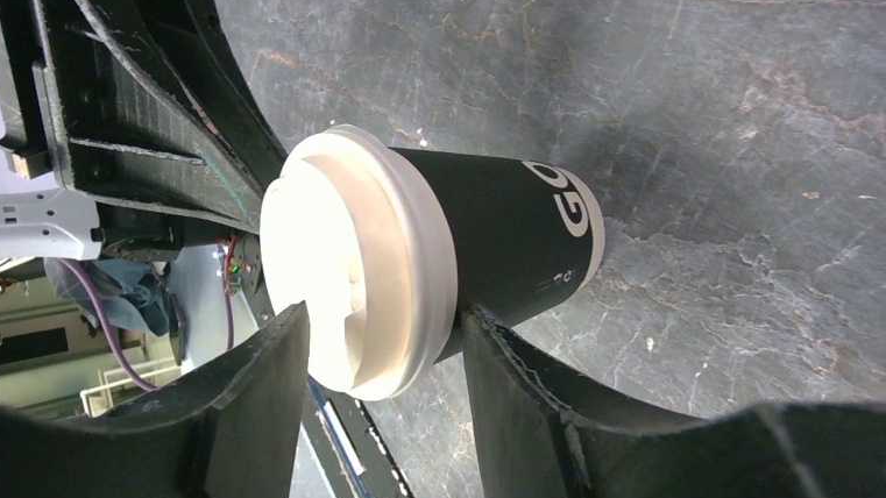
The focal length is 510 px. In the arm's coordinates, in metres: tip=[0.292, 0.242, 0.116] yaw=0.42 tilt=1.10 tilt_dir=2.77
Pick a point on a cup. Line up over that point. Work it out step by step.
Cup: at (504, 243)
Where the gripper would land: (384, 313)
Offset right in the image ≈ 0.010 m
Offset up in the image ≈ 0.018 m
Image right, in the arm's axes = (cos(yaw), sin(yaw)) = (cos(0.42), sin(0.42)) = (0.913, 0.408)
Image up, in the arm's axes = (-sin(yaw), cos(yaw)) = (-0.408, 0.913)
Move = offset right × image right + offset up × image up = 0.010 × (0.913, 0.408) + 0.018 × (-0.408, 0.913) = (0.002, 0.021) m
Target = tip + move = (0.292, 0.242) + (0.002, 0.021) = (0.294, 0.263) m
Length of the move = √(0.002² + 0.021²) = 0.021 m
Lined up before the move (within 0.02 m)? 0.021 ≥ 0.02, so no
